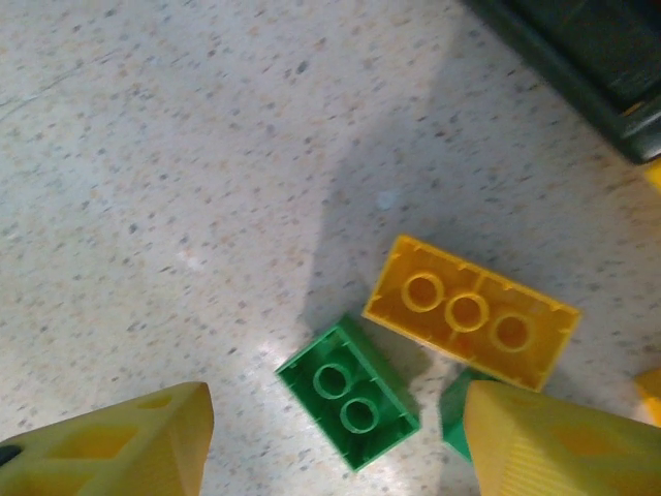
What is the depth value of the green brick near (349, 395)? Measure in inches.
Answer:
5.9 inches
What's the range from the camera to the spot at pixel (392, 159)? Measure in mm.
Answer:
159 millimetres
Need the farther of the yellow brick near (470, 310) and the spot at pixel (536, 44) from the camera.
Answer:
the yellow brick near (470, 310)
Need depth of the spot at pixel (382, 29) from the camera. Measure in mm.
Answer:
156 millimetres
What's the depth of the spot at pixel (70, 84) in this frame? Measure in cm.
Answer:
18.8 centimetres
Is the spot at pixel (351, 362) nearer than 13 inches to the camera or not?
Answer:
yes
